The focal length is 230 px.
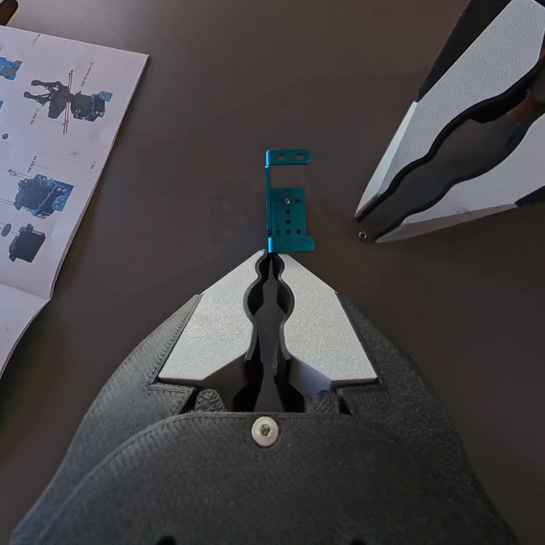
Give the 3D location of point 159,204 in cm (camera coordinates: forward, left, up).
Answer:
(17.2, 8.5, 5.1)

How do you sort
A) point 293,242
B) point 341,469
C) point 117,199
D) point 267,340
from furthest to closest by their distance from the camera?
point 117,199 → point 267,340 → point 293,242 → point 341,469

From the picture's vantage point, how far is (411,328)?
0.483 ft

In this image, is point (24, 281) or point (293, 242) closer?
point (293, 242)

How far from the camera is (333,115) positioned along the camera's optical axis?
0.170 metres

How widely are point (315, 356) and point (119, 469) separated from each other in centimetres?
5.2

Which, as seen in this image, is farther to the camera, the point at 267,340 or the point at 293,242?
the point at 267,340

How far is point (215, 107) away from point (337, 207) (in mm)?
124

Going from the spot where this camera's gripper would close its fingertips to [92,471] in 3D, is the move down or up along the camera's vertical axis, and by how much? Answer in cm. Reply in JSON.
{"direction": "down", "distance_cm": 5.3}

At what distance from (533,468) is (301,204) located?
0.208 metres

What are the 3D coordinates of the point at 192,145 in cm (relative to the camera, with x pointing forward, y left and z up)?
(17.6, 6.2, 9.8)

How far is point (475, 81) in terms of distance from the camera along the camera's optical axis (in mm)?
98

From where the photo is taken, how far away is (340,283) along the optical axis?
0.154m

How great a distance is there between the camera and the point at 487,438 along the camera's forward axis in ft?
0.445

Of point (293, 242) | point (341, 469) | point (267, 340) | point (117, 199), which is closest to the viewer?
point (341, 469)

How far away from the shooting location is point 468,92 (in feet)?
0.329

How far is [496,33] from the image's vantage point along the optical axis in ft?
0.298

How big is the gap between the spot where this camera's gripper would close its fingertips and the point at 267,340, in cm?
6.0

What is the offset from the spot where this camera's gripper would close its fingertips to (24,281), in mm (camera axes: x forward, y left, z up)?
(18, 185, -21)

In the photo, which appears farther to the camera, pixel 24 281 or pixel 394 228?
pixel 24 281

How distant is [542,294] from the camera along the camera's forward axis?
144mm

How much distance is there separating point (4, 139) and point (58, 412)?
0.728ft

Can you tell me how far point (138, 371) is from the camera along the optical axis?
67 millimetres

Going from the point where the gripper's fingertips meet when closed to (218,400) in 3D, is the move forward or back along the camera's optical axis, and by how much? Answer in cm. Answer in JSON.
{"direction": "back", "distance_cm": 9.4}

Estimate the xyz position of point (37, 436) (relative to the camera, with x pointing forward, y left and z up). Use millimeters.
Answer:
(157, 161, -112)

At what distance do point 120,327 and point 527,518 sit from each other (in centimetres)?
27.3

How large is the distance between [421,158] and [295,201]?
0.072 meters
